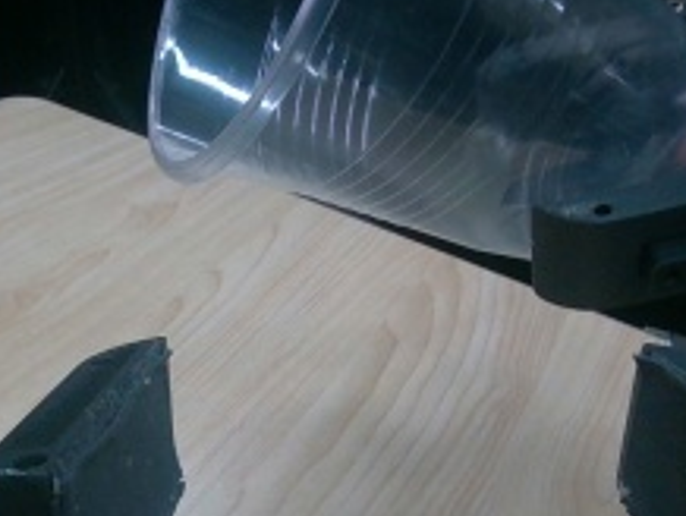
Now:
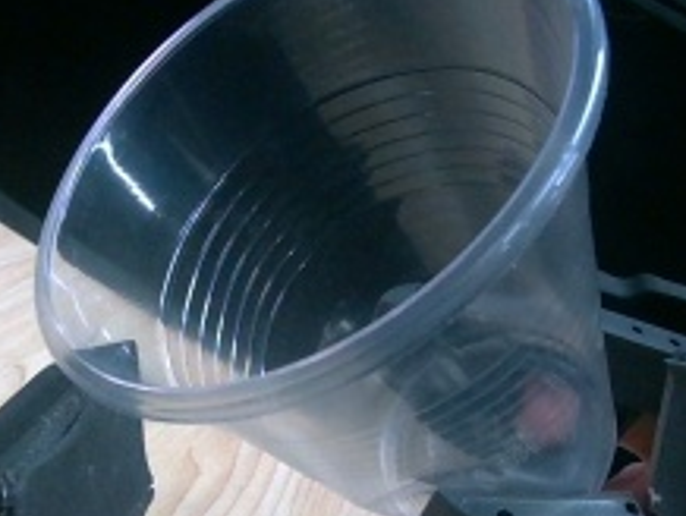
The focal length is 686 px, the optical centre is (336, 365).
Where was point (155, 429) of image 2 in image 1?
[348, 309]
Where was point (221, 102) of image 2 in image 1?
out of view
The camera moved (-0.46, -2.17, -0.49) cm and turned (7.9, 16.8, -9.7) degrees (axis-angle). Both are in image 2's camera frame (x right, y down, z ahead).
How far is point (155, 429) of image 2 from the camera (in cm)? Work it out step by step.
In image 1: (348, 309)
Lens distortion: small
Corrected for the turn = (348, 309) rotated by (-7.9, -16.8, 9.7) degrees = (144, 389)
Shift in y = 389 - 429 = -40 px
Pixels from centre = 389 - 365 = 24 px
Depth = (focal length * move down - pixels from centre * move ahead) / shift = (686 * (-2.17) - 24 * (-0.49)) / (-40) = (-1488.62 - (-11.76)) / (-40) = -1476.86 / (-40) = 36.9 cm
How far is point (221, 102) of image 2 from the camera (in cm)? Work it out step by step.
In image 1: out of view, so can't triangulate
Depth: about 8.6 cm
